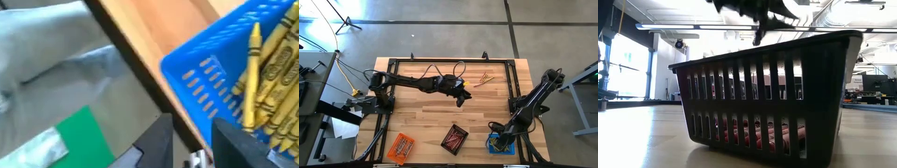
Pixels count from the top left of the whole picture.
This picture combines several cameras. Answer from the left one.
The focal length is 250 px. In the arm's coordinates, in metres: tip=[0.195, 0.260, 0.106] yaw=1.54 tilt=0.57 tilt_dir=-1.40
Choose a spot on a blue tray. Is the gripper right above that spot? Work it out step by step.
Blue tray: at (193, 67)
Where the gripper would land: (264, 55)
Error right in the picture ≈ -0.045 m
Error up in the picture ≈ -0.010 m
Picture right, in the arm's axes = (cos(yaw), sin(yaw)) = (cos(1.54), sin(1.54)) = (0.031, 1.000)
Picture up, in the arm's axes = (-sin(yaw), cos(yaw)) = (-1.000, 0.031)
Move = error right × picture right + error up × picture up = -0.045 × (0.031, 1.000) + (-0.010) × (-1.000, 0.031) = (0.009, -0.045) m
New position = tip + move = (0.195, 0.260) + (0.009, -0.045) = (0.204, 0.215) m
Distance to move = √(0.009² + (-0.045)²) = 0.046 m
Lined up (within 0.02 m)? 0.046 ≥ 0.02, so no
